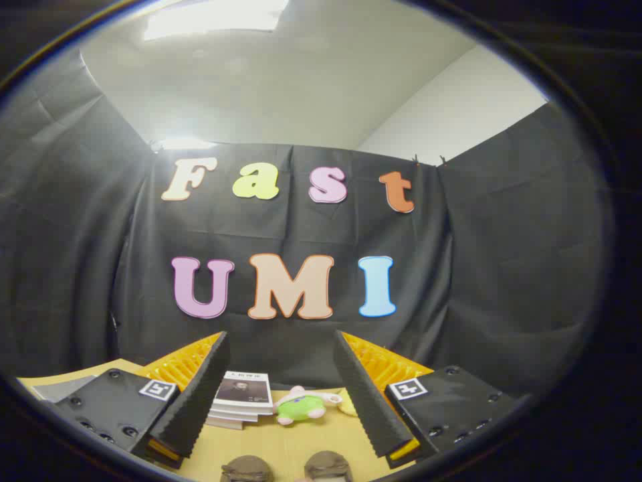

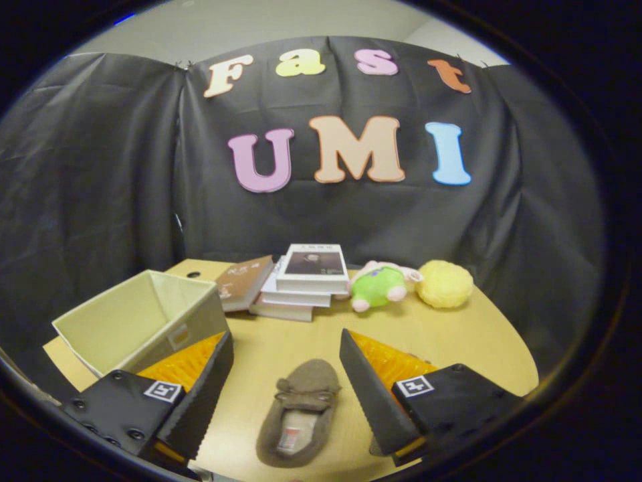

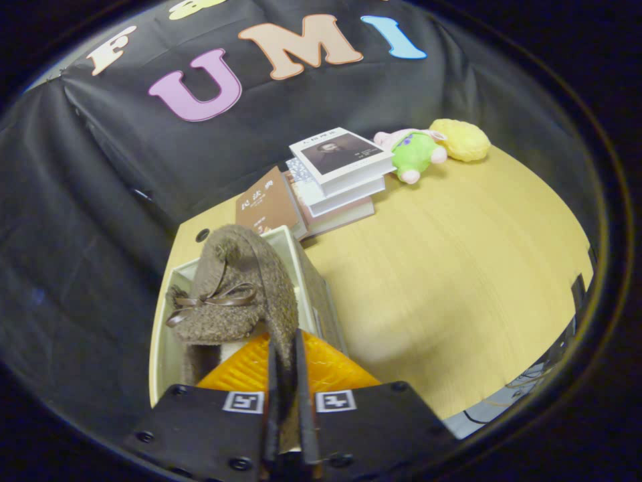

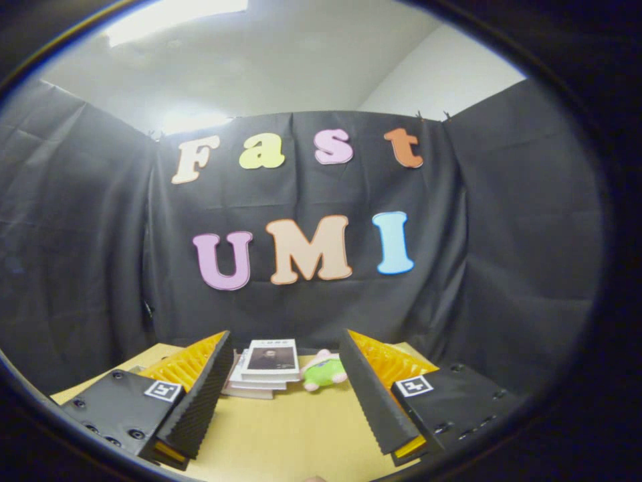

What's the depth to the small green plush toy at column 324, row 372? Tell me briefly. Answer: I'd say 21.1 inches.
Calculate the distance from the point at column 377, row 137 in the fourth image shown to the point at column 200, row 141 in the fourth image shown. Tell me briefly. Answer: ~38.9 inches
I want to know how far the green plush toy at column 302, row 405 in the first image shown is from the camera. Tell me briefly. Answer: Maybe 16.8 inches.
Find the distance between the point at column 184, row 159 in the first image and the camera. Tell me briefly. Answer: It's roughly 40.3 inches from the lens.
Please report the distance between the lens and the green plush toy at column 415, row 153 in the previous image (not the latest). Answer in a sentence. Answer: The camera is 16.7 inches from the green plush toy at column 415, row 153 in the previous image (not the latest).
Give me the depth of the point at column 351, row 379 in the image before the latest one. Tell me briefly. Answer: Its depth is about 3.2 inches.
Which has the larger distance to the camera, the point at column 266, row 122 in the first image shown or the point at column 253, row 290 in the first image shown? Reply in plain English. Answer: The point at column 266, row 122 in the first image shown, by depth.
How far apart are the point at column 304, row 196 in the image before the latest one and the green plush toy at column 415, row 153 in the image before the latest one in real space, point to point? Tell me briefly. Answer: Around 10.8 inches, point to point.
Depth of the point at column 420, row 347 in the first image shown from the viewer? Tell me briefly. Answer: Roughly 34.1 inches.
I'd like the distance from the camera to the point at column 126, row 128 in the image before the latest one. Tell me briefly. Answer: I'd estimate 17.8 inches.
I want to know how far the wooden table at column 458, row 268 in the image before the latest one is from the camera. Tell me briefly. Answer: It's roughly 12.5 inches from the lens.
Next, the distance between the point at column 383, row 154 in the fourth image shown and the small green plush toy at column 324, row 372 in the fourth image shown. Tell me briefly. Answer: Looks like 43.8 inches.
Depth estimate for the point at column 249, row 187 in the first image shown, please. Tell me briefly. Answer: 40.5 inches, roughly.
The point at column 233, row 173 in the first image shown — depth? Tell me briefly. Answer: 41.1 inches from the camera.
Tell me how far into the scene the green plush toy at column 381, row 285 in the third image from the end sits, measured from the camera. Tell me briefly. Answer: It's roughly 19.6 inches from the lens.
